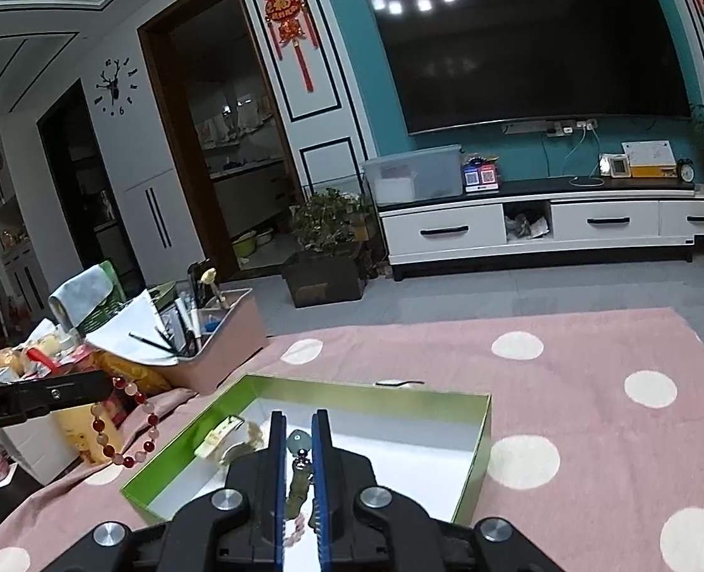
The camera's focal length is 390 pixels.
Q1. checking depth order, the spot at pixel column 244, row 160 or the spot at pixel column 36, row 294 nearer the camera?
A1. the spot at pixel column 36, row 294

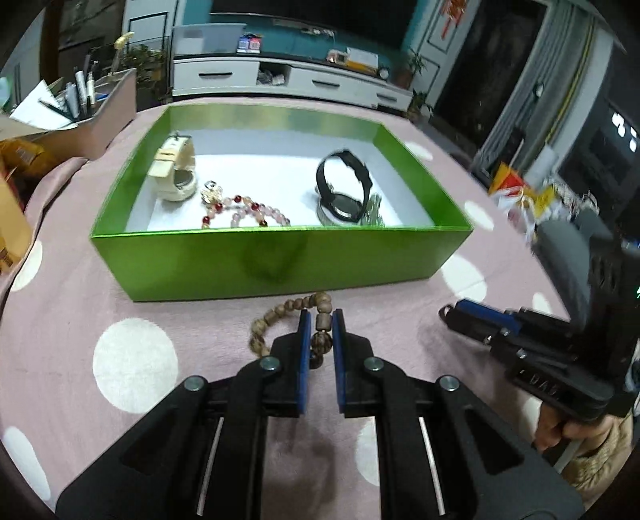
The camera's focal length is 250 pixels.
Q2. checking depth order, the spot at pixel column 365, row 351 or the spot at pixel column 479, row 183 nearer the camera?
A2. the spot at pixel column 365, row 351

